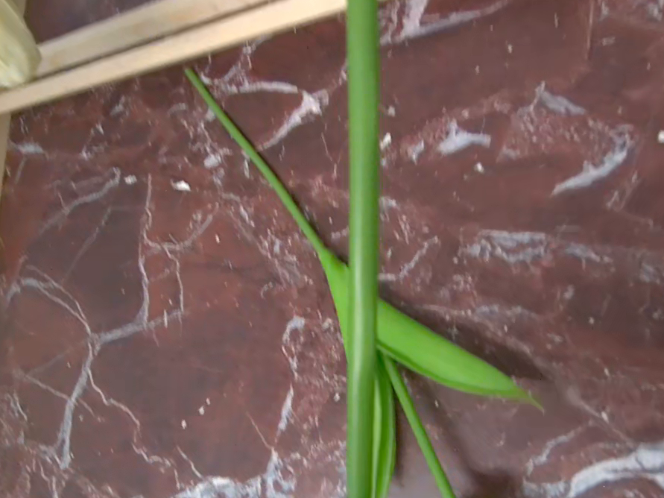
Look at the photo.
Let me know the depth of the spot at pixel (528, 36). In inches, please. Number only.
9.3
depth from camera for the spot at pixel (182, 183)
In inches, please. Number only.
13.1
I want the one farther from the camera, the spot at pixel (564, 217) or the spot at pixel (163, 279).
spot at pixel (163, 279)
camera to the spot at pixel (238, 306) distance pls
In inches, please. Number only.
11.6
